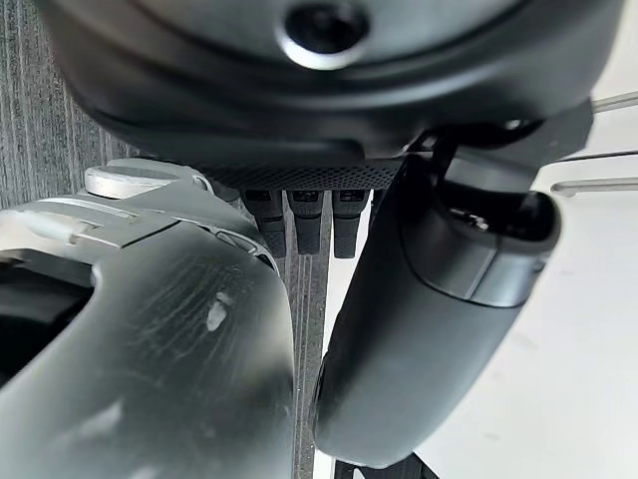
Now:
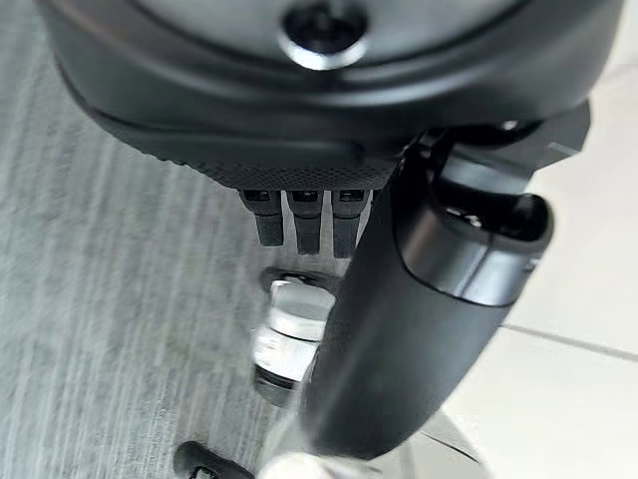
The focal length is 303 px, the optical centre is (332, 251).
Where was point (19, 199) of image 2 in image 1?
out of view
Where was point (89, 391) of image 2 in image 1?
out of view
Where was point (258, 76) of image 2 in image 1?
on the gripper
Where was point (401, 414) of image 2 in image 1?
on the gripper
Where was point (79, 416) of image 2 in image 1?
out of view
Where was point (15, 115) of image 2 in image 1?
out of view
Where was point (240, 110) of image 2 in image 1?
on the gripper
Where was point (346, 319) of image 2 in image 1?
on the gripper
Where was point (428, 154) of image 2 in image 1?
on the gripper
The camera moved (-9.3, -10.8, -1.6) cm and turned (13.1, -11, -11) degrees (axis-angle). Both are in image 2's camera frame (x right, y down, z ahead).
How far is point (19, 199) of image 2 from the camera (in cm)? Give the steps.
Match in image 1: out of view, so can't triangulate
Depth ~ 50.8 cm
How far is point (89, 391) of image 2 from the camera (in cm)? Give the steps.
Match in image 1: out of view, so can't triangulate
Depth ~ 55.9 cm
